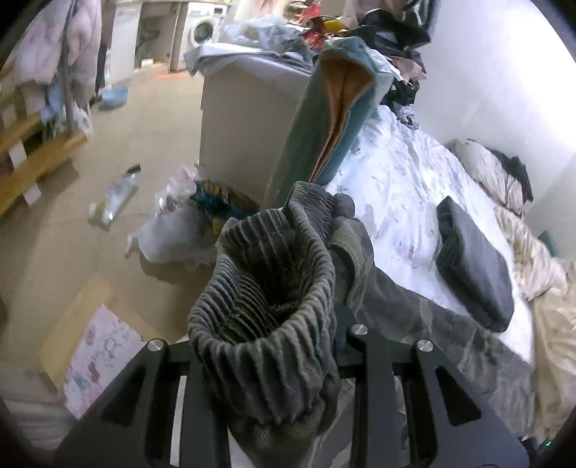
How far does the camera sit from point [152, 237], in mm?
592 mm
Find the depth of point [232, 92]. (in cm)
47.9 cm
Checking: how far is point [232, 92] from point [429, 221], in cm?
55.5 cm
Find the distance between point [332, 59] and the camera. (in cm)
17.7 cm
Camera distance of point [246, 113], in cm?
50.2 cm
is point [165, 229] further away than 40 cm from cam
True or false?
true
